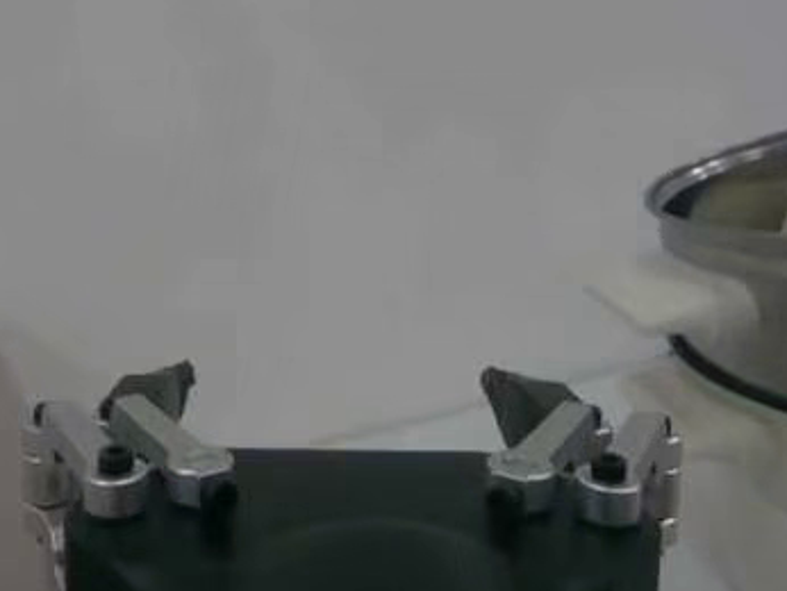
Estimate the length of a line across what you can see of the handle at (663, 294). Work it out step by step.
True size ≈ 7.0 cm
Opposite edges: (589, 291), (753, 298)
Size in the image = √((753 − 589)² + (298 − 291)²) = 164 px
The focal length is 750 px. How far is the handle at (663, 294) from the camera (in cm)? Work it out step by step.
Depth = focal length × true size ÷ size in the image = 750 × 7.0 ÷ 164 = 32.0 cm
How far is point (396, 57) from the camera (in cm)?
65.5
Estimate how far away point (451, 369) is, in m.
0.688
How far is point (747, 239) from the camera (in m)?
0.292
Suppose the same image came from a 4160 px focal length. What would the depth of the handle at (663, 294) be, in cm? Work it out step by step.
Depth = focal length × true size ÷ size in the image = 4160 × 7.0 ÷ 164 = 177.6 cm
